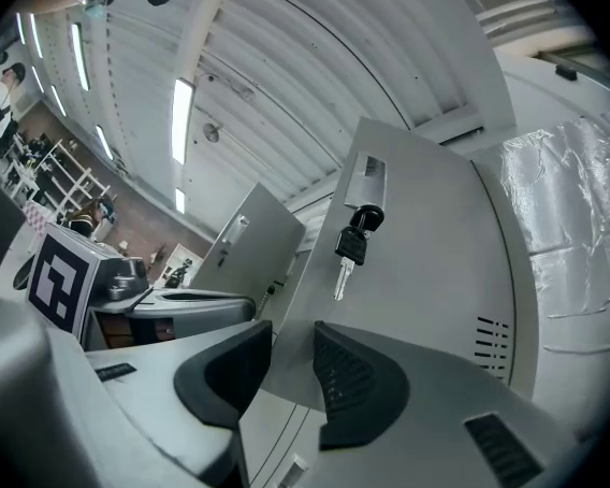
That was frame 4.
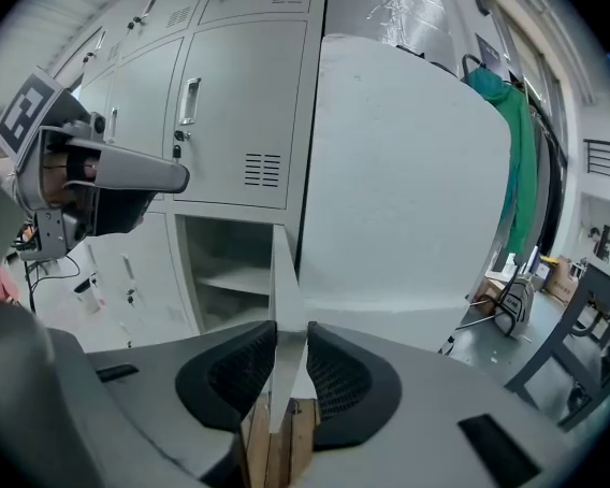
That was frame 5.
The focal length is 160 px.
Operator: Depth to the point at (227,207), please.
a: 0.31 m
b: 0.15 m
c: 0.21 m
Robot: a: 0.31 m
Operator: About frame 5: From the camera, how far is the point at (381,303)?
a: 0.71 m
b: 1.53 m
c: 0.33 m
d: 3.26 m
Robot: c: 0.33 m
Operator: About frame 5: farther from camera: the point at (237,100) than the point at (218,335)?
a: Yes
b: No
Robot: a: Yes
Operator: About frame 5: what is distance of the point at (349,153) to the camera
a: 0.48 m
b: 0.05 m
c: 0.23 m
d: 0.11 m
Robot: c: 0.23 m
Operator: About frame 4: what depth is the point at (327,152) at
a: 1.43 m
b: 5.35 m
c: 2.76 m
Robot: a: 1.43 m
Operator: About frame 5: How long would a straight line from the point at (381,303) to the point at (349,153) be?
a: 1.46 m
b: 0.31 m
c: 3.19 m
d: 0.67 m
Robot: b: 0.31 m
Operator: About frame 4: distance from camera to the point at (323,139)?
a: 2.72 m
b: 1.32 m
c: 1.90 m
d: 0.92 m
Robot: b: 1.32 m
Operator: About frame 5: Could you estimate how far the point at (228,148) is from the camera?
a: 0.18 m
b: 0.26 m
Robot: b: 0.26 m
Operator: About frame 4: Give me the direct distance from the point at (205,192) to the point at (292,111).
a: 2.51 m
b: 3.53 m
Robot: a: 2.51 m
